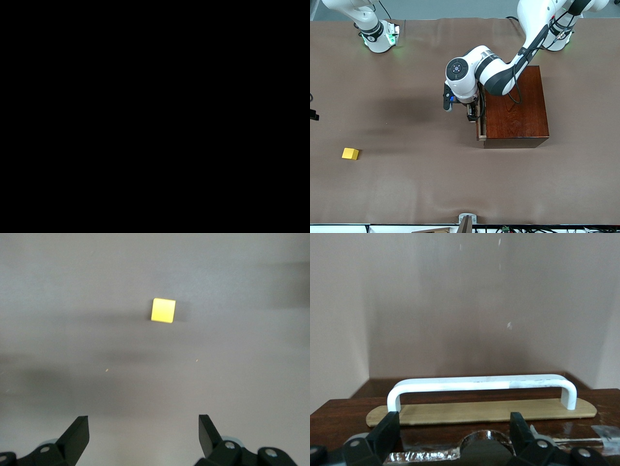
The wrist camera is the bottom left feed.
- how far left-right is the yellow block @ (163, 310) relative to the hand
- right 0.030 metres
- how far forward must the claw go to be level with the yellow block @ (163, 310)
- around 0.281 metres
